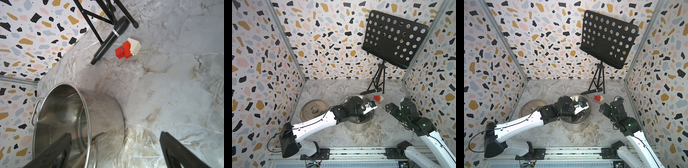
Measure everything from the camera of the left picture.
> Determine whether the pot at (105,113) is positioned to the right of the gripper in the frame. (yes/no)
No
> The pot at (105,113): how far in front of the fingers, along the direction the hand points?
Still 0.126 meters.
